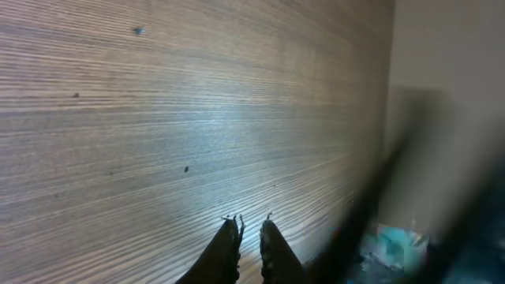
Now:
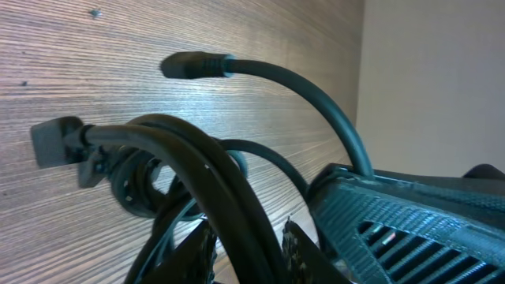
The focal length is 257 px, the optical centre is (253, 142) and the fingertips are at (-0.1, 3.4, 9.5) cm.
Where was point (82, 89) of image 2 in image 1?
[124, 100]
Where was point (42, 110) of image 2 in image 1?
[89, 119]
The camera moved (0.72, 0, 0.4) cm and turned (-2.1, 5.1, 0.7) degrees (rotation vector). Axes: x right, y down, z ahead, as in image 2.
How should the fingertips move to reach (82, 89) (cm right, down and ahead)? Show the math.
In image 1: (124, 100)
Lens distortion: small, but the shift is too small to rely on once the turn is undone
Estimated depth ≈ 21.3 cm
Right of the camera ≈ -14.3 cm
Down from the camera ≈ -4.5 cm
From the fingertips = (right, down, depth) - fingertips = (-14.3, -4.5, 21.3) - (-0.1, 3.4, 9.5) = (-14.2, -7.9, 11.8) cm
Between the fingers? no
